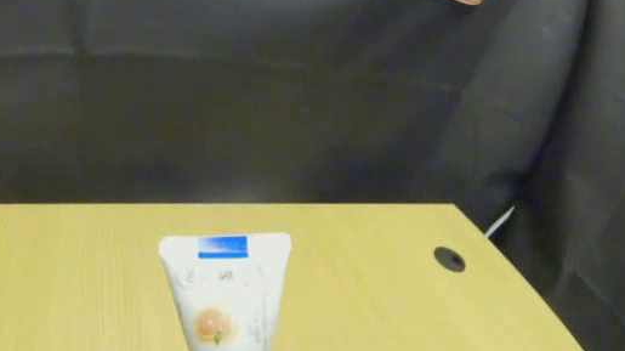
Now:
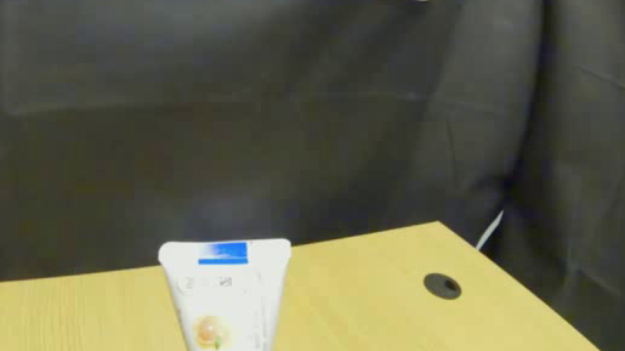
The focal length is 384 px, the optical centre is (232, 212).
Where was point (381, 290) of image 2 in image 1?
[396, 253]
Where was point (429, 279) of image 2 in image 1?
[438, 251]
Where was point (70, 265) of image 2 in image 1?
[118, 199]
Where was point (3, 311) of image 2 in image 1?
[64, 228]
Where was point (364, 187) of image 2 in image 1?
[392, 163]
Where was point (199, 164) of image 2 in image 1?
[251, 121]
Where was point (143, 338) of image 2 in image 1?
hidden
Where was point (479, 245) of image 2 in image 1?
[488, 233]
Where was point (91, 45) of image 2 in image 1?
[173, 4]
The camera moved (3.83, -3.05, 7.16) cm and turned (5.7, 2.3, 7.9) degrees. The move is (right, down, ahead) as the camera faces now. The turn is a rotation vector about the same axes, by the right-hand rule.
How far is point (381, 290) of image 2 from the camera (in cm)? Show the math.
Match in image 1: (396, 253)
Lens distortion: too large to triangulate
Estimated depth ≈ 47.7 cm
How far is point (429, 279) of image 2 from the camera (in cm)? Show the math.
Match in image 1: (438, 251)
Lens distortion: too large to triangulate
Estimated depth ≈ 50.4 cm
